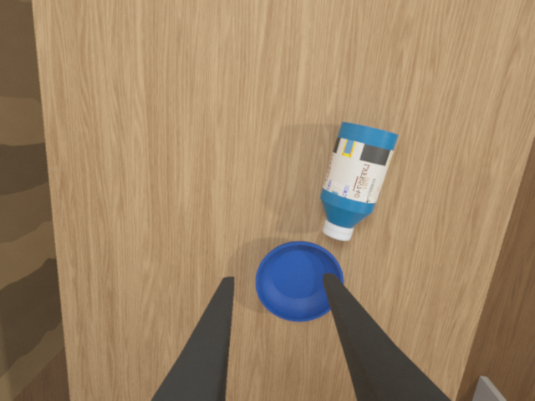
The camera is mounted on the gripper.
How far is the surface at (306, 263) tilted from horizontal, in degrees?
Approximately 0°.
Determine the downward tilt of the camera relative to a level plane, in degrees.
Approximately 76°.
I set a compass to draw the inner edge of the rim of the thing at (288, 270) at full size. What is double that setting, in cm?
Approximately 9.2 cm.
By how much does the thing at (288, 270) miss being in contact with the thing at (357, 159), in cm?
Approximately 1.8 cm.
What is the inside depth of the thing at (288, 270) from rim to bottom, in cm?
Approximately 1.9 cm.
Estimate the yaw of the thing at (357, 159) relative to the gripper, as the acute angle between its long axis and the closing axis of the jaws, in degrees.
Approximately 76°.
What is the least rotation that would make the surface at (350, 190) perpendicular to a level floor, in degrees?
Approximately 75°.
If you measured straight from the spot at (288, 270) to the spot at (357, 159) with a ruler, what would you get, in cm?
Approximately 15.3 cm.
